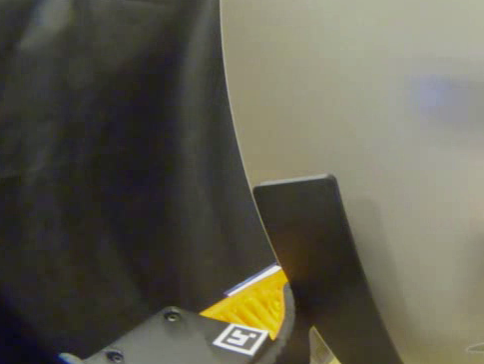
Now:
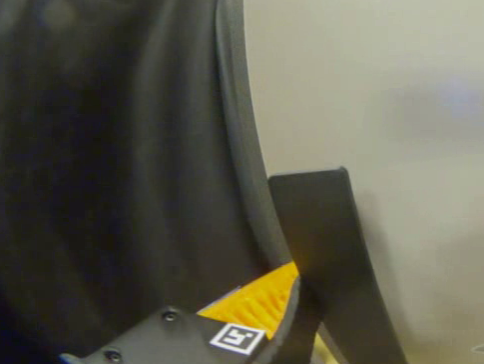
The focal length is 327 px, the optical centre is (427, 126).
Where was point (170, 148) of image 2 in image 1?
[210, 140]
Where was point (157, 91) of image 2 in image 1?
[196, 87]
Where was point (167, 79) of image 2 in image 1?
[205, 75]
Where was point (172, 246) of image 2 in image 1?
[210, 232]
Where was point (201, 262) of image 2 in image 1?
[238, 247]
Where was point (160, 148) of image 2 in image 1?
[200, 141]
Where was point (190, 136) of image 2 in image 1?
[229, 129]
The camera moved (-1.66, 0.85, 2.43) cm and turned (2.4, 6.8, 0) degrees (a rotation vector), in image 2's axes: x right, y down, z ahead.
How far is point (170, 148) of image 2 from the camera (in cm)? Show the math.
Same point in image 1: (210, 140)
Lens distortion: too large to triangulate
Estimated depth ≈ 53.1 cm
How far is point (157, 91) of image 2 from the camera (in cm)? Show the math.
Same point in image 1: (196, 87)
Lens distortion: too large to triangulate
Estimated depth ≈ 51.8 cm
